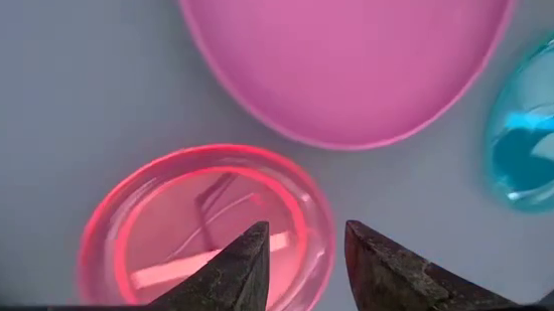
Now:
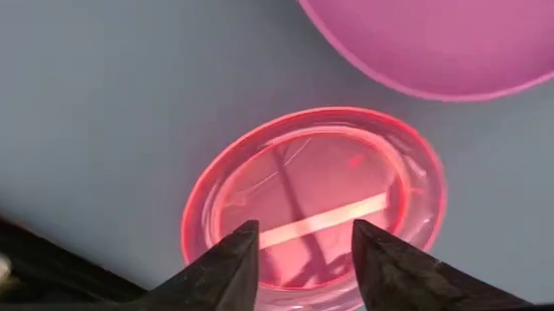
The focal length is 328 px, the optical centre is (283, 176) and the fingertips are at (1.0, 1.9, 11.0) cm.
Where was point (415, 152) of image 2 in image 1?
[307, 195]
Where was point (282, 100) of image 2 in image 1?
[193, 136]
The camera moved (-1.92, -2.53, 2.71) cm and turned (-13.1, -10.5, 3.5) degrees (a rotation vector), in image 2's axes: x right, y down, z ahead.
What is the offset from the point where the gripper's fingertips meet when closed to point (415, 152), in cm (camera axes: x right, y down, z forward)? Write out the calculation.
Same point in image 1: (307, 195)
Lens distortion: small
Without the rotation = (307, 195) rotated by (13.1, 10.5, -3.5) degrees = (369, 115)
Parallax in x = 369 - 415 = -46 px
Pixels from centre = 369 - 283 = 86 px
Depth = (focal length * move right - pixels from centre * move ahead) / parallax = (328 * (-1.92) - 86 * 2.71) / (-46) = (-629.76 - 233.06) / (-46) = -862.82 / (-46) = 18.8 cm
Right of the camera = (x - centre x) * depth / focal length = (415 - 283) * 18.8 / 328 = 7.6 cm
Down from the camera = (y - centre y) * depth / focal length = (152 - 176) * 18.8 / 328 = -1.4 cm
Offset = (right, down, depth) - fingertips = (7.6, -1.4, 18.8) - (1.0, 1.9, 11.0) = (6.6, -3.3, 7.8) cm
Between the fingers? no
